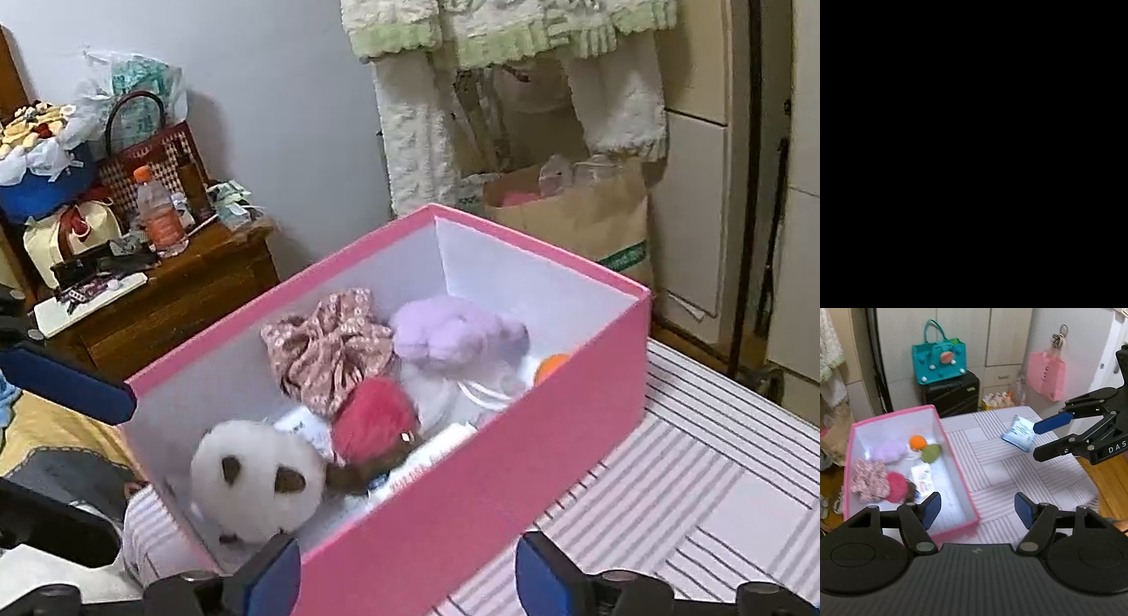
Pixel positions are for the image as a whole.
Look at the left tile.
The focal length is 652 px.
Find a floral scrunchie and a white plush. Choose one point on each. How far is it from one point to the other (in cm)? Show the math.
Floral scrunchie: pixel (328, 353), depth ≈ 41.6 cm
White plush: pixel (258, 479), depth ≈ 36.9 cm
Difference across the image ≈ 8.4 cm
Depth difference = 41.6 - 36.9 = 4.7 cm
Straight-line distance = sqrt(difference across the image^2 + depth difference^2) = sqrt(8.4^2 + 4.7^2) = 9.6 cm
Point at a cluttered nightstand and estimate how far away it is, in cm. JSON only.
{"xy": [171, 305], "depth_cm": 108.6}
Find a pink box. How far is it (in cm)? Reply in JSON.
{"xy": [494, 445], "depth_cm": 31.2}
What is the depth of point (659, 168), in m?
1.199
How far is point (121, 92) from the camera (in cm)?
104.5
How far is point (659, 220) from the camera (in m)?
1.278
